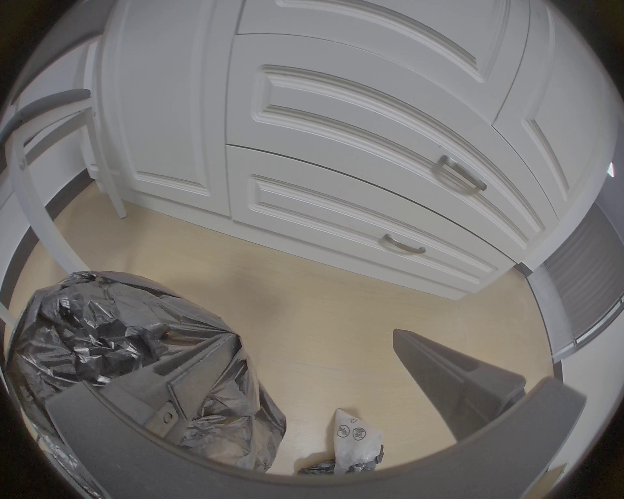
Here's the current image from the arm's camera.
Work out whether the surface at (265, 320) or the surface at (407, 211) is the more distant one.
Answer: The surface at (265, 320)
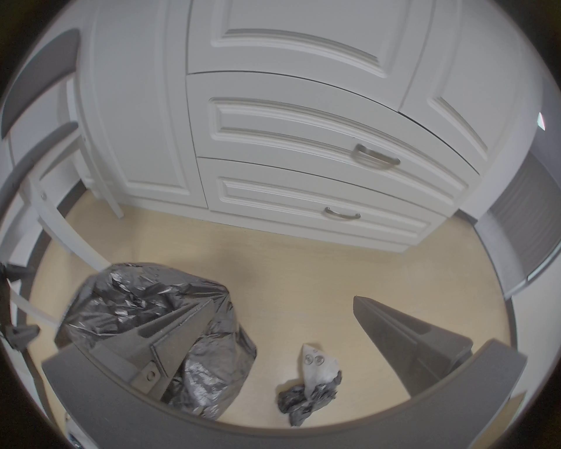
Work out whether the surface at (420, 238) or the surface at (323, 95) is the more distant one.
Answer: The surface at (420, 238)
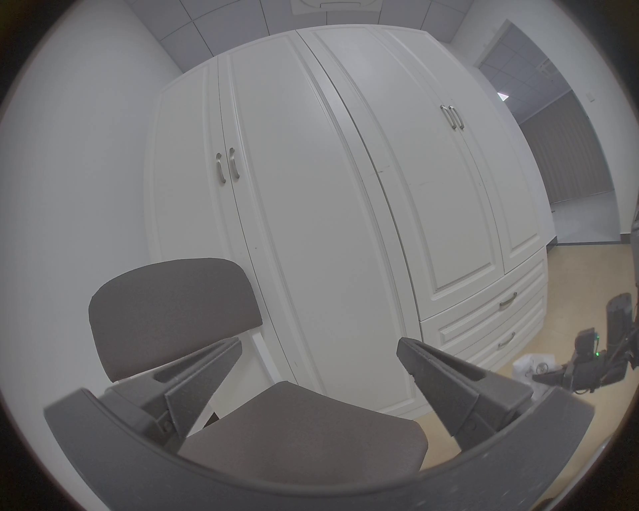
Work out whether the surface at (208, 356) or the surface at (403, 135) is the more distant one.
Answer: The surface at (403, 135)
